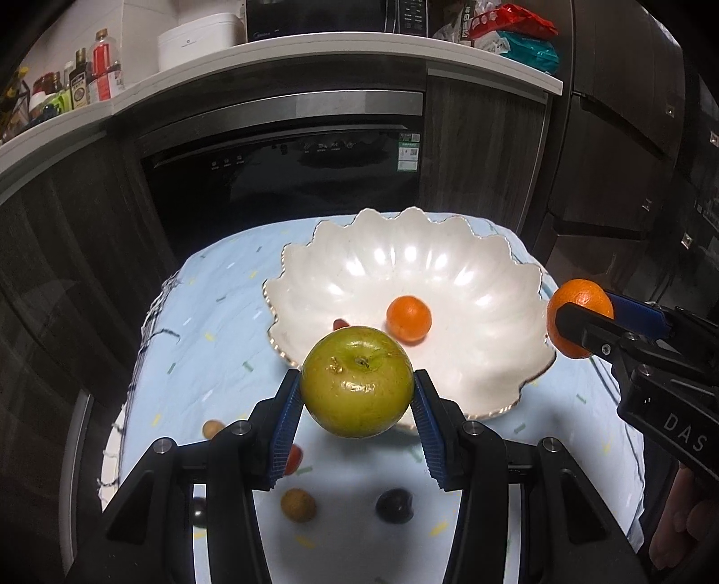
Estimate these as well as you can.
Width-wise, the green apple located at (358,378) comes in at 4 cm.
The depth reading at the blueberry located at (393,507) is 15 cm.
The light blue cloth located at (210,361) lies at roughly 26 cm from the camera.
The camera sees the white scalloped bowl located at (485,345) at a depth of 26 cm.
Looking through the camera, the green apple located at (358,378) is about 10 cm away.
